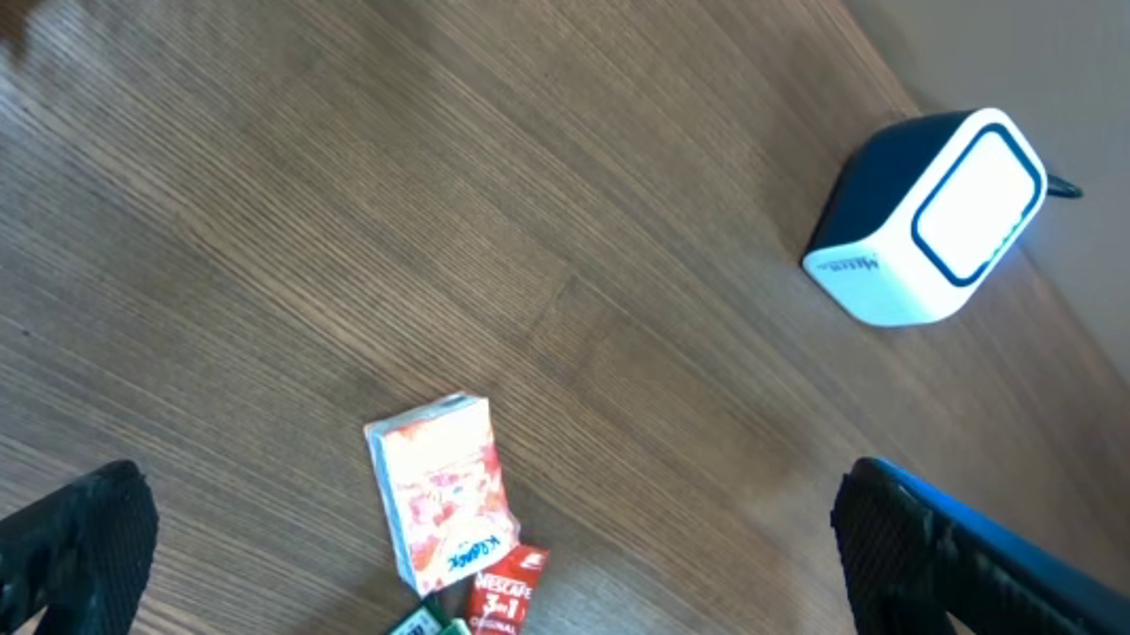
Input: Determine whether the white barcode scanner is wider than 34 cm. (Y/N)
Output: N
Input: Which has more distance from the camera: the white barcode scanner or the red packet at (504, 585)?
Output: the white barcode scanner
